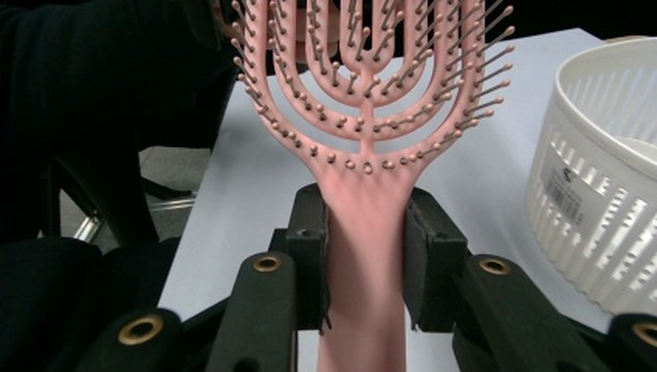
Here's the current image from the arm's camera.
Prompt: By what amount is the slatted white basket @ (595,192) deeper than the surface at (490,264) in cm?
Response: 9.4

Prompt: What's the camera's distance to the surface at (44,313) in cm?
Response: 24.0

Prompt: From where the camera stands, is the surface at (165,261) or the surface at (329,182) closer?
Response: surface at (329,182)

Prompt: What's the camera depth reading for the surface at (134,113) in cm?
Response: 30.4

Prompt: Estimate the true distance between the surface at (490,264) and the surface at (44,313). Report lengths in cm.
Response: 30.2

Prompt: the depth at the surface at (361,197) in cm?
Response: 7.4

